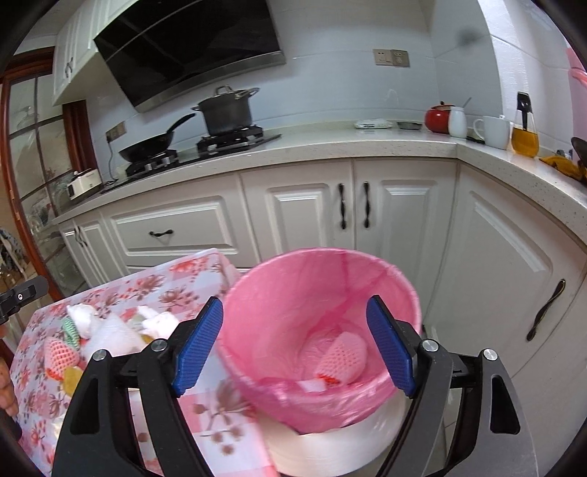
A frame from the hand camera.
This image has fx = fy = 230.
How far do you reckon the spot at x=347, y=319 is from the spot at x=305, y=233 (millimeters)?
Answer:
323 mm
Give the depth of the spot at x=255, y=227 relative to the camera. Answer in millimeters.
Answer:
667 mm
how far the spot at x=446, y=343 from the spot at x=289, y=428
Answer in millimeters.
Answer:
637 mm
